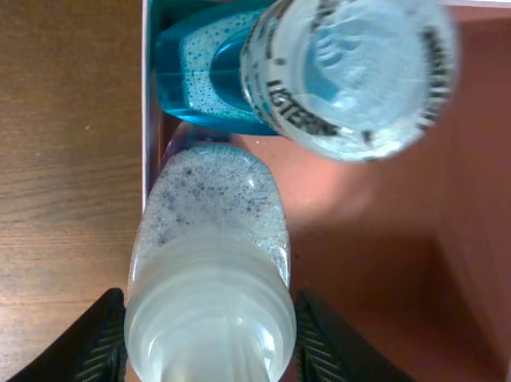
Q: Should the end effector go left or right so it's aligned with the bottle @ <345, 68>?
A: right
Q: Along the hand's up/down axis, how far is the bottle @ <345, 68> from the gripper's pointing line, in inches?
A: up 2.4
